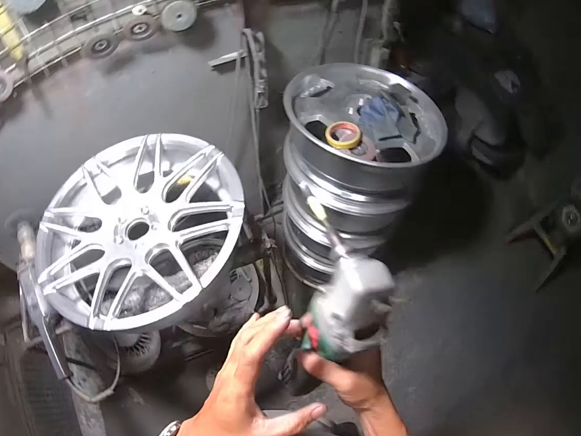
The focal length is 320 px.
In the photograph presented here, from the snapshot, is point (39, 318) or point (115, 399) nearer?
point (39, 318)

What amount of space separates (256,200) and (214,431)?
124.1 centimetres

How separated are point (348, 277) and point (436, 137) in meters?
0.760

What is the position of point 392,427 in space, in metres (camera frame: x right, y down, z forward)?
(0.136, 0.248, 0.313)

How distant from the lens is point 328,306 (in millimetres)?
297

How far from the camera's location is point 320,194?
3.354 feet

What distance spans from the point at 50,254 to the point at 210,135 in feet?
2.201

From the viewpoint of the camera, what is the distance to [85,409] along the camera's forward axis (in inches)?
40.20

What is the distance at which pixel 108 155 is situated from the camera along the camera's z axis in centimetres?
77.6

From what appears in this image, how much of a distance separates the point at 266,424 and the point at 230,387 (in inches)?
2.14

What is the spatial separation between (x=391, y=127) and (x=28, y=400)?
6.287 ft

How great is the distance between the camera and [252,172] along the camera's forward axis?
51.97 inches

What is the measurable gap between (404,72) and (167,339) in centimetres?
162.4

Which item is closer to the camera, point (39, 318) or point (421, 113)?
point (39, 318)

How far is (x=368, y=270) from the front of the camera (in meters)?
0.296

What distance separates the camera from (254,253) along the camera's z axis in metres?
0.780

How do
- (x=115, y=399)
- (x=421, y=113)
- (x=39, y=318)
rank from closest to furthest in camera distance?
(x=39, y=318), (x=421, y=113), (x=115, y=399)

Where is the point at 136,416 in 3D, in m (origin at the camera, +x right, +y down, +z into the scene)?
(-0.659, 0.869, 1.079)

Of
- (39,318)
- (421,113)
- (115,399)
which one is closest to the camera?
(39,318)

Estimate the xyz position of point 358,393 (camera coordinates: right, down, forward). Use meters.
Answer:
(0.082, 0.192, 0.311)

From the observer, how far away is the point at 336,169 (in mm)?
922

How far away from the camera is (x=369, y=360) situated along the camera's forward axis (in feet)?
1.088
